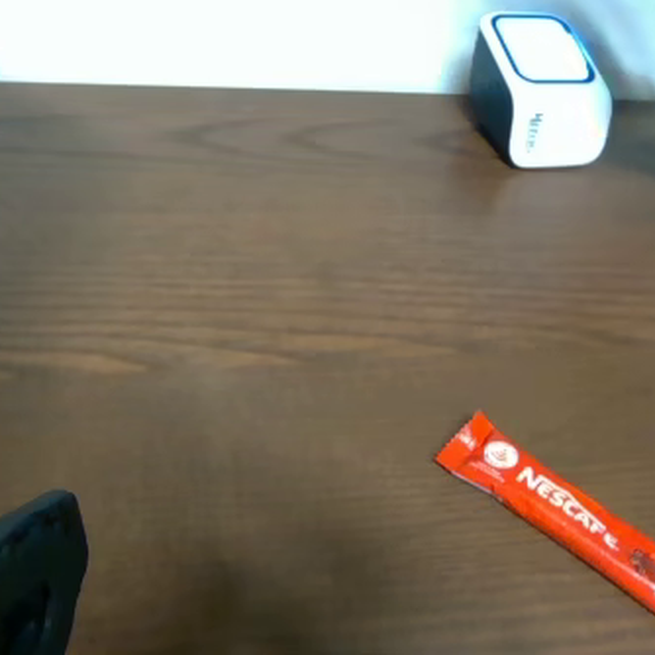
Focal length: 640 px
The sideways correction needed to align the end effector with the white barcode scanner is 12.0 centimetres right.
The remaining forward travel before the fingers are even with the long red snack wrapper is 15.0 centimetres.
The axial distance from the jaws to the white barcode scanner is 43.2 centimetres.
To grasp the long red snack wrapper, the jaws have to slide right.
